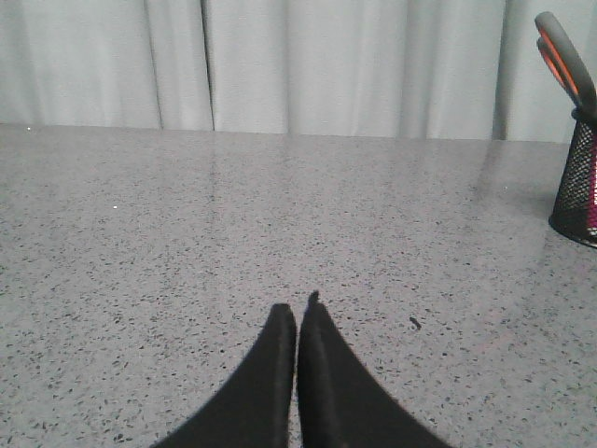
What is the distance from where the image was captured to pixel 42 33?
59.6 centimetres

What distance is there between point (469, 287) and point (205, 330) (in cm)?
16.9

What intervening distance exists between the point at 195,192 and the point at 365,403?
1.255ft

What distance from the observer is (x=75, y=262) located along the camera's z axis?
31.2 centimetres

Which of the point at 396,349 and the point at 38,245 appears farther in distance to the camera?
the point at 38,245

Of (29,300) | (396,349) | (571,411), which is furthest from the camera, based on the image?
(29,300)

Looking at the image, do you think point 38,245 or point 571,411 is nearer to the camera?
point 571,411

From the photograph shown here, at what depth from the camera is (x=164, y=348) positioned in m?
0.24

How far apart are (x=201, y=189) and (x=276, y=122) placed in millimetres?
235

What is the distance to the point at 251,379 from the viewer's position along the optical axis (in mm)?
78

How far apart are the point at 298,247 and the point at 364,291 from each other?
0.227 feet

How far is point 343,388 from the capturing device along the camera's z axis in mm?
76

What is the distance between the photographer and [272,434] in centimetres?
6.3

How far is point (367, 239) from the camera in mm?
358

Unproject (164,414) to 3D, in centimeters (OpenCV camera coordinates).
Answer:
(-5.8, 9.0, 19.9)

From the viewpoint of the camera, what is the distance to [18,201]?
1.327ft

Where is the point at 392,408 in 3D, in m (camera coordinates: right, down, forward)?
(0.014, 0.031, 0.071)

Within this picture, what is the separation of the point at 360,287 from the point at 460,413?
101mm

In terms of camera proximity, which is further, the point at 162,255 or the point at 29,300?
the point at 162,255

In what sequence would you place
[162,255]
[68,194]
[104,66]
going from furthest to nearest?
[104,66] → [68,194] → [162,255]

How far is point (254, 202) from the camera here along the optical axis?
0.42 metres

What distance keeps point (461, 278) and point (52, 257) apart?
278mm

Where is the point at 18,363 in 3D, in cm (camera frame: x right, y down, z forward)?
(-13.6, 7.6, 22.5)
